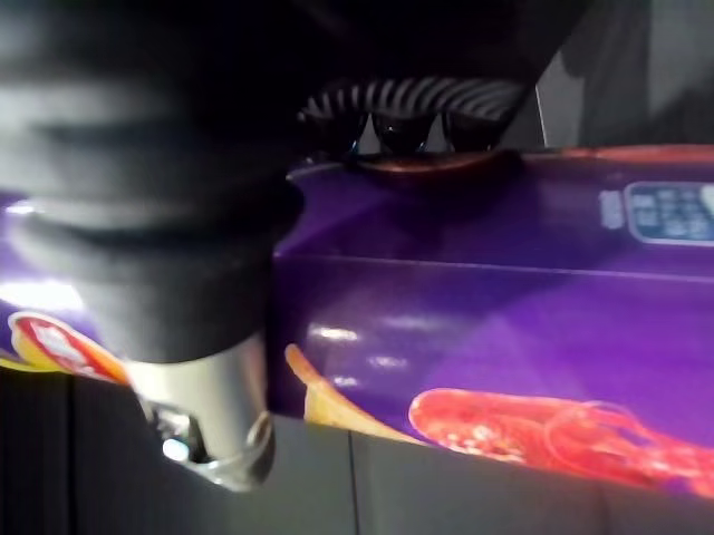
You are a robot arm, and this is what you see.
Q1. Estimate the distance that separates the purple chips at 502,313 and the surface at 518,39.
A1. ~5.1 centimeters

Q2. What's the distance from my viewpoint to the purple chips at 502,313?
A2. ~6.5 centimeters

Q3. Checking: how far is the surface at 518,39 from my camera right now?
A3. ~6.2 centimeters

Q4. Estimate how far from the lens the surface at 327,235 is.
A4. ~7.8 centimeters

